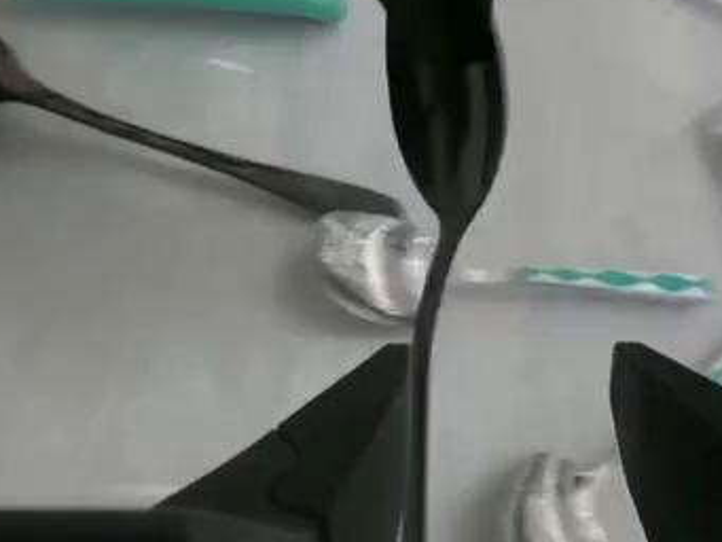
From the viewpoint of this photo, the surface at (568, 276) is 23.7 cm away.
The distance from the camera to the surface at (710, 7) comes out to 38.1 cm.
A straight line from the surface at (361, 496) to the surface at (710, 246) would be 27.4 cm long.
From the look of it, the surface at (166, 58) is 22.7 cm from the camera.
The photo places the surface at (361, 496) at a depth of 7.1 cm.
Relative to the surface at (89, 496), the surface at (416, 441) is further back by 3.5 cm.
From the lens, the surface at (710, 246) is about 29.2 cm away.
